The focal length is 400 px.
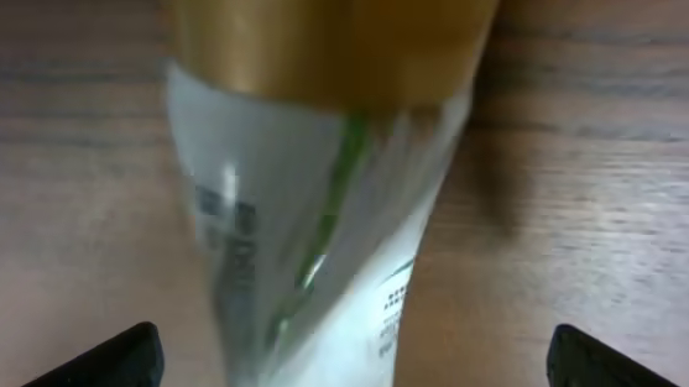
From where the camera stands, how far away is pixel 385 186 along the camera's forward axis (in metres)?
0.093

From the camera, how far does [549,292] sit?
0.372ft

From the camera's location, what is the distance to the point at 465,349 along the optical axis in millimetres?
135

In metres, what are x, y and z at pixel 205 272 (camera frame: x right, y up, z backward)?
(-0.048, -0.028, -0.141)

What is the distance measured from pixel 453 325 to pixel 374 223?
2.18 inches

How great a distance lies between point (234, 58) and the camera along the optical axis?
0.083 meters

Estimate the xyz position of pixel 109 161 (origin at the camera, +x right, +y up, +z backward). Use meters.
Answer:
(-0.072, 0.010, -0.123)

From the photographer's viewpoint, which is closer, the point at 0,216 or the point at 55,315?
the point at 0,216

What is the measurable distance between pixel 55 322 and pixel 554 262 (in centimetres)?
21.4

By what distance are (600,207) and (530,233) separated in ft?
0.057

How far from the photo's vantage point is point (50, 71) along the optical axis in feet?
0.360

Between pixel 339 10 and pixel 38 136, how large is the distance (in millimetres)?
107

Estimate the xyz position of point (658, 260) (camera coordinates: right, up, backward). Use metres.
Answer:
(0.080, -0.017, -0.100)

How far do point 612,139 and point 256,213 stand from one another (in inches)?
3.30

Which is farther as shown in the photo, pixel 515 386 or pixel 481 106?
pixel 515 386

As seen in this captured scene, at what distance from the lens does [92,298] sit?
0.169 metres

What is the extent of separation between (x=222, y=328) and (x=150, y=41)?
10.8cm

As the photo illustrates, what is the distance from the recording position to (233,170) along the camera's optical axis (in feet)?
0.322

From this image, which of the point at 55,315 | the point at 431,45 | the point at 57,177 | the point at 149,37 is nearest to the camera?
the point at 431,45

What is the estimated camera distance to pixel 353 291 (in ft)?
0.365

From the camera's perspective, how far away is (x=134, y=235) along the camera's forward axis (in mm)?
140

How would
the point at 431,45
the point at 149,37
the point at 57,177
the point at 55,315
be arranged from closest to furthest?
the point at 431,45, the point at 149,37, the point at 57,177, the point at 55,315

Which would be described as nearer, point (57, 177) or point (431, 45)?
point (431, 45)
